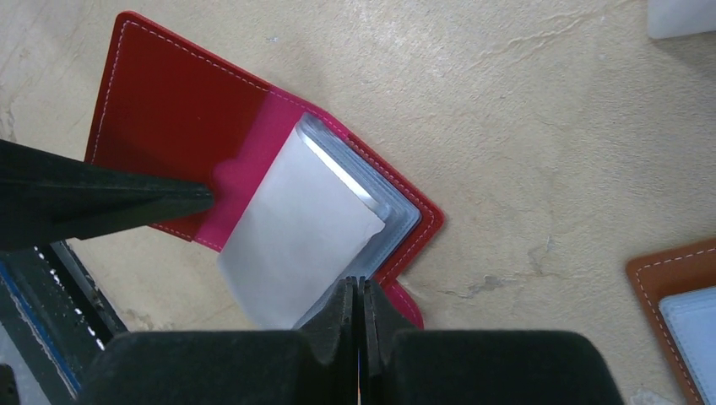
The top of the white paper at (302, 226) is 2.1 cm above the work surface.
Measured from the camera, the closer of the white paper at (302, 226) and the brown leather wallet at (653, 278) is the brown leather wallet.
